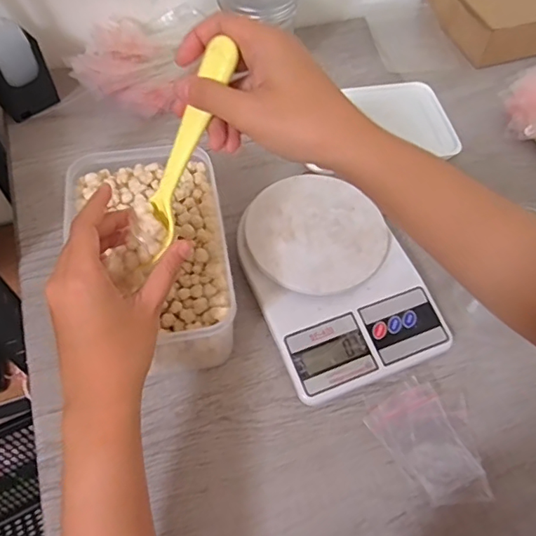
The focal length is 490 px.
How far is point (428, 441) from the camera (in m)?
0.402
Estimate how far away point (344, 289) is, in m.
0.451
